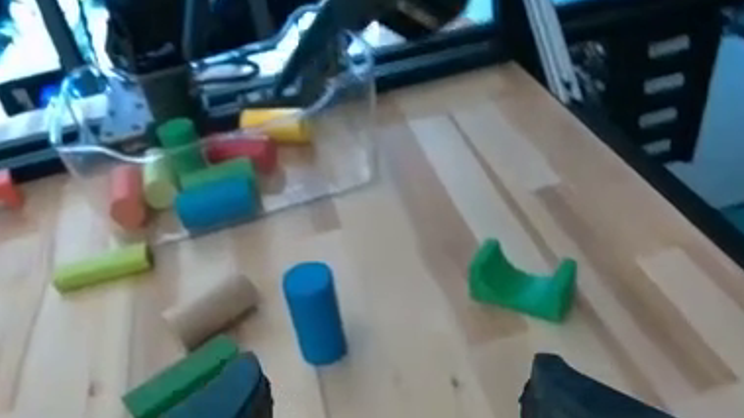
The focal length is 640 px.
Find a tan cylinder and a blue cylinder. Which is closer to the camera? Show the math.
Tan cylinder: pixel (197, 318), depth ≈ 41.5 cm
Blue cylinder: pixel (311, 279), depth ≈ 36.5 cm
Compare the depths: 36.5 < 41.5
Closer: blue cylinder
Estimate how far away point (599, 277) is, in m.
0.410
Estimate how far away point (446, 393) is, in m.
0.362
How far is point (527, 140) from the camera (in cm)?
54.7
